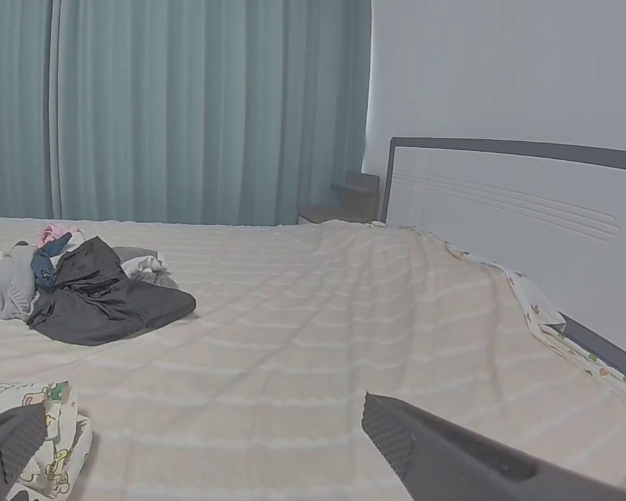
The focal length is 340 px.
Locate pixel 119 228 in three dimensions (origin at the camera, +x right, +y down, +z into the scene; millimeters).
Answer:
(-793, -91, 1259)

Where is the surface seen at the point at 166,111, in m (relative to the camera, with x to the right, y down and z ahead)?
(-0.709, -0.718, 1.535)

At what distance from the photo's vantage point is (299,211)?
2000mm

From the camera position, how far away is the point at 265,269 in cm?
101.1

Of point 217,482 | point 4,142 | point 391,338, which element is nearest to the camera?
point 217,482

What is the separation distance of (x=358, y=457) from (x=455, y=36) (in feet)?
4.755

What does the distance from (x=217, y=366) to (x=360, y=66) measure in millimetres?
1867

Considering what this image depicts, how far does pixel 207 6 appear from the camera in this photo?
57.51 inches

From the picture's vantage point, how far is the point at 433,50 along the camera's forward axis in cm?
136.4

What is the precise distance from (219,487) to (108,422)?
0.560ft

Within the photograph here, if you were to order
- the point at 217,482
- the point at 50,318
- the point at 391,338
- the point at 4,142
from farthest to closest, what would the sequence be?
the point at 4,142
the point at 391,338
the point at 50,318
the point at 217,482

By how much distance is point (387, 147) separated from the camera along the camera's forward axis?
177.3 cm

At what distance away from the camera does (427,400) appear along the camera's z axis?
0.533m

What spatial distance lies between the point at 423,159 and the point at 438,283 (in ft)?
2.563

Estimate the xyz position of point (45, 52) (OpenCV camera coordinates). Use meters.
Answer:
(-1.283, -1.043, 1.199)

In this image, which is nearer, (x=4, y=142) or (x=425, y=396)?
(x=425, y=396)

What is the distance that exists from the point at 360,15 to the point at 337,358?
193.5 centimetres

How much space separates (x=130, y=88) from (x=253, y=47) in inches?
26.82

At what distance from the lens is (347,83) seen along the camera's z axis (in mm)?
1866

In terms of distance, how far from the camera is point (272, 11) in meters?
1.590

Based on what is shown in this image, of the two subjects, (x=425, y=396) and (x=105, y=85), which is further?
(x=105, y=85)

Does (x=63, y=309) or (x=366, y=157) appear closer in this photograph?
(x=63, y=309)

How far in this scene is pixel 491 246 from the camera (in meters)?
1.100
